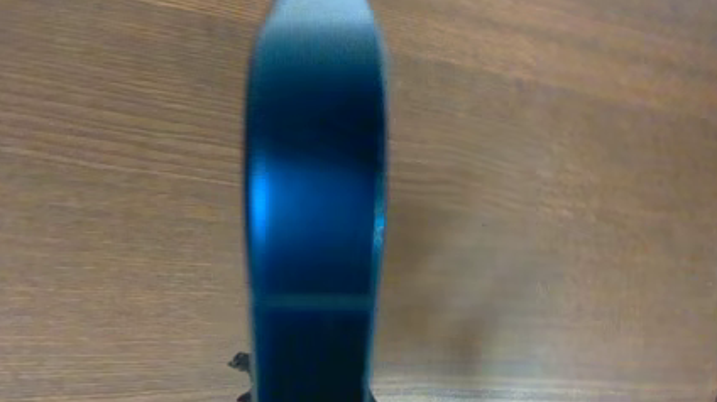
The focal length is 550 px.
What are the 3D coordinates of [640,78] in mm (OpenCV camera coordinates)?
(245, -107, 496)

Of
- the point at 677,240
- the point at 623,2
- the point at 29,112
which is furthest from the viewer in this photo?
the point at 677,240

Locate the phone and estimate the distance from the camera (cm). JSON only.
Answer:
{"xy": [317, 190], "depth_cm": 4.9}

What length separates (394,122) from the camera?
40.0cm

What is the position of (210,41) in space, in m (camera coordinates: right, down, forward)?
(-0.095, -0.102, 0.347)

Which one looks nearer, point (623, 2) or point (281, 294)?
point (281, 294)

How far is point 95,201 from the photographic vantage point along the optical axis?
32.1 cm

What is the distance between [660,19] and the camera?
50.5cm

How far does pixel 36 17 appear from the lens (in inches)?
12.06

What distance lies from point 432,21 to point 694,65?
27.6cm

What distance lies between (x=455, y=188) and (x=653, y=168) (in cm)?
20.7

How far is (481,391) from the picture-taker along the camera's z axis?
1.426ft

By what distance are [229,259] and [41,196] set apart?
0.387 ft

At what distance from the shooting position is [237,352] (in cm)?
35.7

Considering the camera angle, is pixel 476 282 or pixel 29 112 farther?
pixel 476 282

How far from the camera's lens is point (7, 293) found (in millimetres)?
302

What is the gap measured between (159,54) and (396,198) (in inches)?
7.39

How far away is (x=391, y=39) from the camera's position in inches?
15.69
